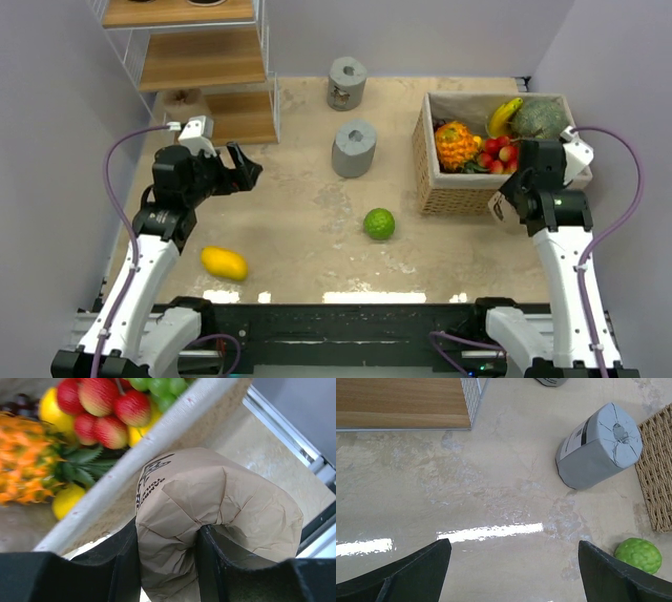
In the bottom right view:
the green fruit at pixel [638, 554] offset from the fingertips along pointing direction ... 4in
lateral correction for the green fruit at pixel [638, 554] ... Right
